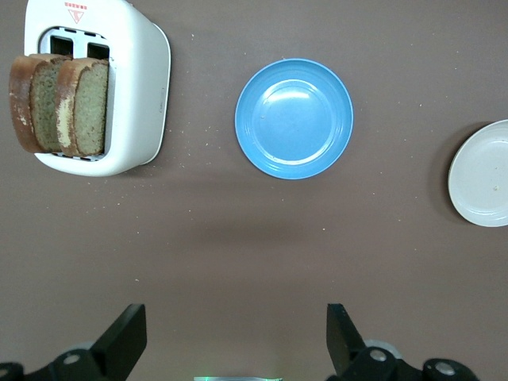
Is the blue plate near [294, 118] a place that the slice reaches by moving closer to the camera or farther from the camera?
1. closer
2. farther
2. farther
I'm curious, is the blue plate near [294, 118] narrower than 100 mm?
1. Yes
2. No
2. No
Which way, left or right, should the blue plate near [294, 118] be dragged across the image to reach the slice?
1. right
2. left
2. left
